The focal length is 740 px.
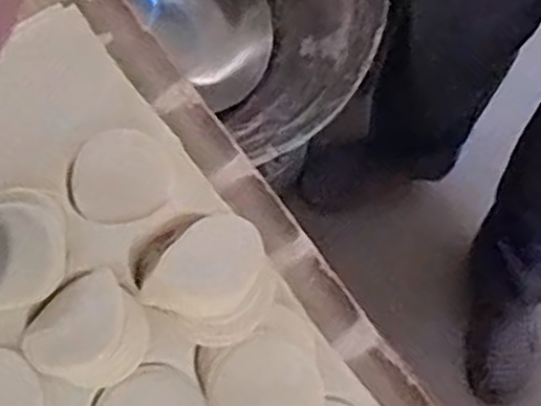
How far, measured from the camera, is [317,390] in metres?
0.428

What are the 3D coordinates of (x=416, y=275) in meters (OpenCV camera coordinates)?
(0.251, 0.124, 1.287)

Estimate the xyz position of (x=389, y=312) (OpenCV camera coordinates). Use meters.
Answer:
(0.204, 0.187, 1.287)

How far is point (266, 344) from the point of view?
0.435 metres

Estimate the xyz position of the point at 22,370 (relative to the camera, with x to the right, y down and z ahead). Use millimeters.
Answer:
(-143, 97, 427)

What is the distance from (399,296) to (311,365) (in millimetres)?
881

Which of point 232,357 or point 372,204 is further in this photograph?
point 372,204

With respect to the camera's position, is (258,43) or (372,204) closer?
(258,43)

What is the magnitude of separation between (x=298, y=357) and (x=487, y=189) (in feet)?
2.935

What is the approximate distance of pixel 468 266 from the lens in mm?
1270

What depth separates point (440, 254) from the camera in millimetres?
1281

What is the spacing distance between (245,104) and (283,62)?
0.255ft

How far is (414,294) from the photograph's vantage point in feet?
4.212

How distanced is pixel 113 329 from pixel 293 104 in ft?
1.893

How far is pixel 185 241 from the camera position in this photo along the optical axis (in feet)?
1.503

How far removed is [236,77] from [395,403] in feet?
2.005

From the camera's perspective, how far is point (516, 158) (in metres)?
1.025

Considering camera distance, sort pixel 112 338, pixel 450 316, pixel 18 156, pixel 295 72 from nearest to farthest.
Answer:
pixel 112 338
pixel 18 156
pixel 295 72
pixel 450 316

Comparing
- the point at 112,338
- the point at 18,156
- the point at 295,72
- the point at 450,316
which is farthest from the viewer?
the point at 450,316

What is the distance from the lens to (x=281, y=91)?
0.970m

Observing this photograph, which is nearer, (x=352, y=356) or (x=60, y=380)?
(x=60, y=380)

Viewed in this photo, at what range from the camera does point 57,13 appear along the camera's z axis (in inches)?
19.61

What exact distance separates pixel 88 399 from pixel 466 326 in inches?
37.02
